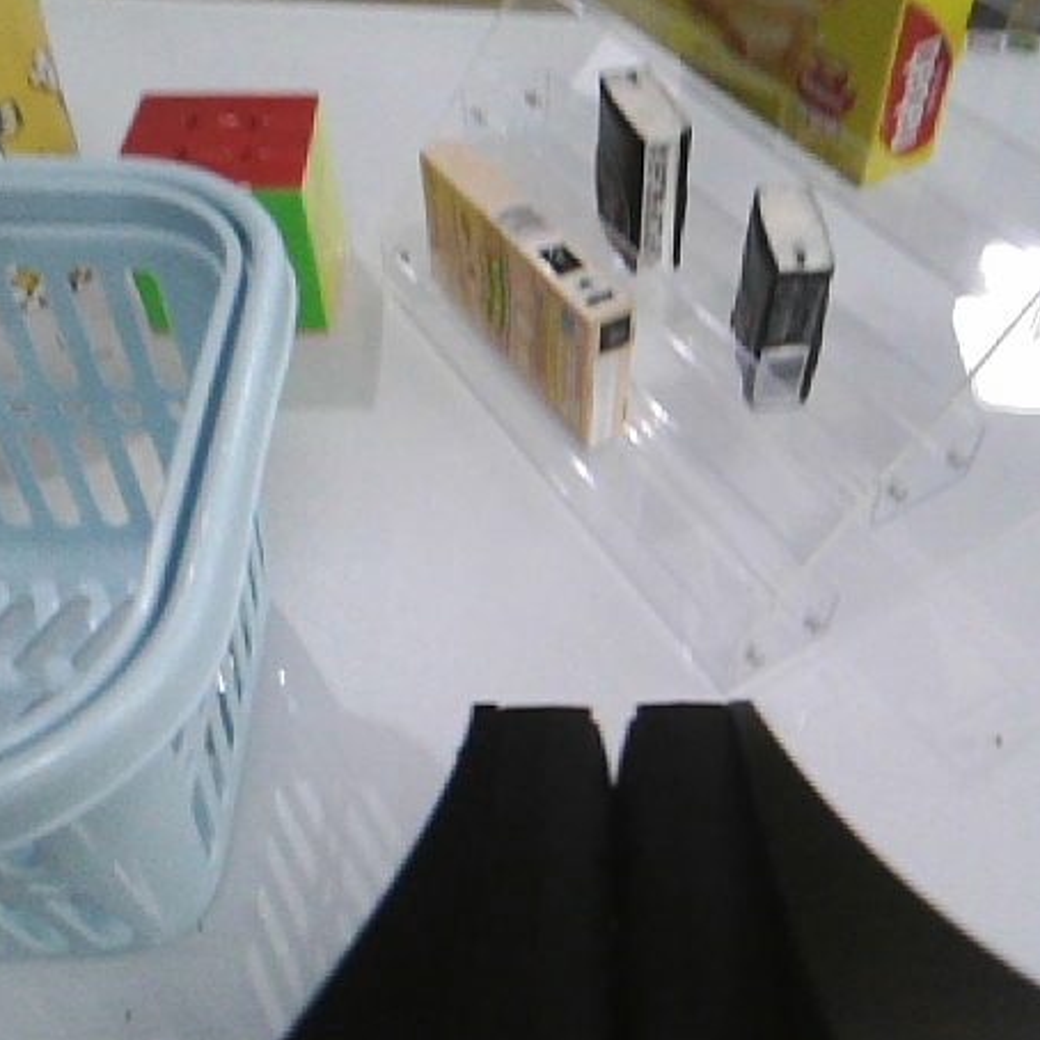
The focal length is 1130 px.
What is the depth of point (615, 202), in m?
0.50
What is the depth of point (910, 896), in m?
0.08
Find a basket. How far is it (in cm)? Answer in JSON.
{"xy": [83, 321], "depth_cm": 38.8}
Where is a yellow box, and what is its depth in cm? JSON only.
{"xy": [841, 51], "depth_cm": 41.6}
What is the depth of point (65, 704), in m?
0.23
